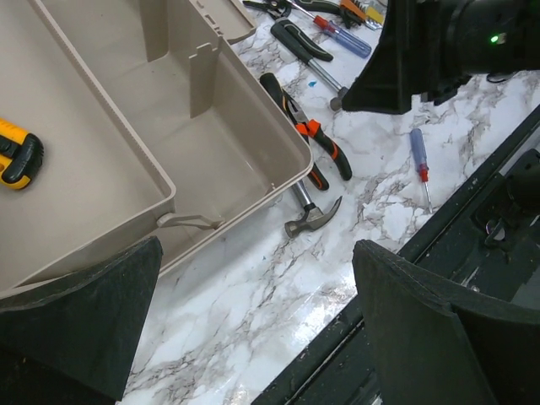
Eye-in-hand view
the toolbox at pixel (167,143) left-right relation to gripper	left
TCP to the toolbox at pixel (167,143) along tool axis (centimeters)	23.0
